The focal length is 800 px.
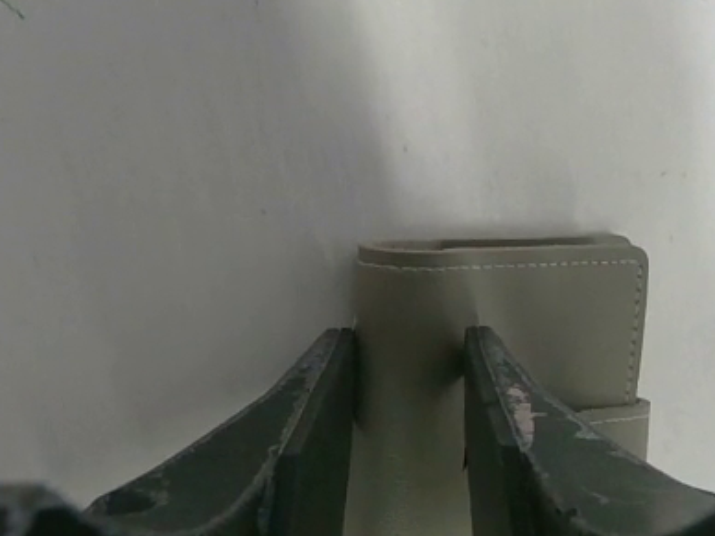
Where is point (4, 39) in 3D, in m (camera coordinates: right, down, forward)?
(-0.050, -0.032, 0.115)

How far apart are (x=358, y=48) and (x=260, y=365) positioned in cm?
6.0

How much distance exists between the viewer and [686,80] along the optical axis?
0.197 meters

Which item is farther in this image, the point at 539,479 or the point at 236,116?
the point at 236,116

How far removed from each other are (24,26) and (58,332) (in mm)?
45

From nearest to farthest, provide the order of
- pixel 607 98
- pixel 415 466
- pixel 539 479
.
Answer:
pixel 539 479 < pixel 415 466 < pixel 607 98

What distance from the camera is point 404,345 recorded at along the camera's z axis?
14.9 centimetres

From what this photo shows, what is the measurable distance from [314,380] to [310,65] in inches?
2.30

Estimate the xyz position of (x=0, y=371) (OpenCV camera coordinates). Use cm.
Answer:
(-5.2, 1.5, 12.1)

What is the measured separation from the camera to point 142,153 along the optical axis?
0.127 meters

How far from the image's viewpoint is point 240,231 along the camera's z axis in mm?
138

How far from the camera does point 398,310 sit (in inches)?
5.75

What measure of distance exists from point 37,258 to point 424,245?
0.071 metres

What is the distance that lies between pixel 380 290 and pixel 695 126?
0.361 ft

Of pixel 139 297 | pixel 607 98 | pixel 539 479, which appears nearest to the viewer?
pixel 539 479

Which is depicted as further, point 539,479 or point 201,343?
point 201,343

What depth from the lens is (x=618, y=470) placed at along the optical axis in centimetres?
8.0

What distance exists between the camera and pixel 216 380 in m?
0.139

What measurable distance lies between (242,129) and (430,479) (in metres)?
0.077

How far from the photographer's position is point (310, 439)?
93mm

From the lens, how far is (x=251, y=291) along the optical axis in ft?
0.461

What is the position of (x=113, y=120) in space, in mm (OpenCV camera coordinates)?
(-37, -23, 124)
